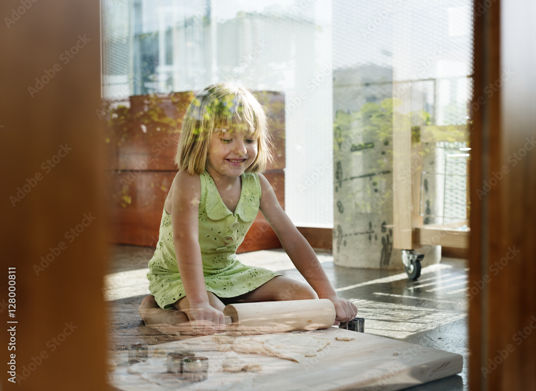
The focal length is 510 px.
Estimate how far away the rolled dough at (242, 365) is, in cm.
78.1
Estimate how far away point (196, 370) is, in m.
0.775
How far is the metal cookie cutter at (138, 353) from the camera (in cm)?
80.4
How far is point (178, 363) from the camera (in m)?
0.808
